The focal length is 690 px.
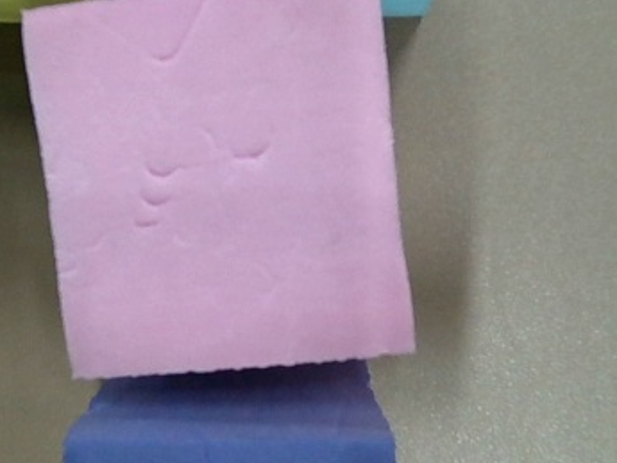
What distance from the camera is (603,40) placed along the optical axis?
16.2cm

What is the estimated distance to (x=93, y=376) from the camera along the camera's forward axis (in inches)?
4.49

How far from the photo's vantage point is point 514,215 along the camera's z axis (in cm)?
16.8

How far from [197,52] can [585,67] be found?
9.9 centimetres

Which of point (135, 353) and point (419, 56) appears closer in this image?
point (135, 353)

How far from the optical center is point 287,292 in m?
0.11

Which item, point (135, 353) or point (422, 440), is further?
point (422, 440)

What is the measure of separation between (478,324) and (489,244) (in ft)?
0.07

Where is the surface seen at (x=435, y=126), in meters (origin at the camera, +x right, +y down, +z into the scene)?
(0.030, -0.025, 0.167)

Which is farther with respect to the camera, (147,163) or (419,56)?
(419,56)

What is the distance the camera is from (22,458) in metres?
0.19

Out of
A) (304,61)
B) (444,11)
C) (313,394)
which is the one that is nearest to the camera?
(304,61)

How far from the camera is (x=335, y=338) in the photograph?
0.367 ft

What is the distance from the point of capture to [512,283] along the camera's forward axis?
17.1 centimetres

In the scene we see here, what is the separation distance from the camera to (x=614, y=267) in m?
0.17

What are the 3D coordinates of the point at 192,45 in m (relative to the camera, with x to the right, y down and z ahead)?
(-0.018, -0.029, 0.108)

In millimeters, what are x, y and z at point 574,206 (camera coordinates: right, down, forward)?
(63, -6, 167)

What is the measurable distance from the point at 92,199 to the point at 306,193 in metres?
0.04

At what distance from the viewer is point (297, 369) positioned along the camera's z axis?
0.466 feet

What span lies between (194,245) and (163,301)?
11 mm

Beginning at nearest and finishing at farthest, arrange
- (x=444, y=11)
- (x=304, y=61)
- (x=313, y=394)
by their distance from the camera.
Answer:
(x=304, y=61), (x=313, y=394), (x=444, y=11)

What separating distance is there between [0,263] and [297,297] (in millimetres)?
104

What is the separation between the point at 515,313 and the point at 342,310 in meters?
0.08
